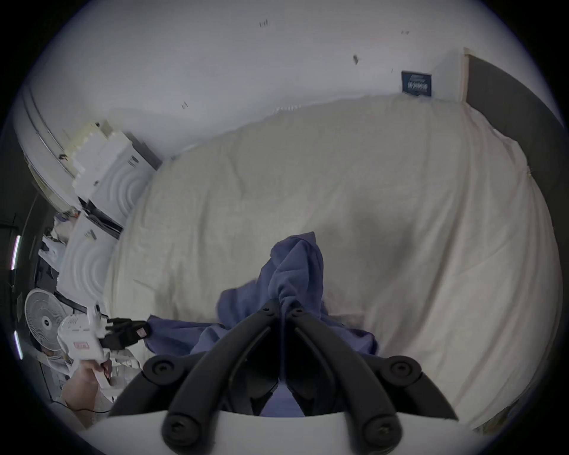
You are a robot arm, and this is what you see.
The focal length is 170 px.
Q: Is distance camera to the spot at (268,194) smaller than 200 mm?
A: no
Q: Is distance camera to the spot at (378,200) smaller than 450 mm?
A: yes
Q: Is distance camera to the spot at (164,329) smaller than 100 mm?
A: no
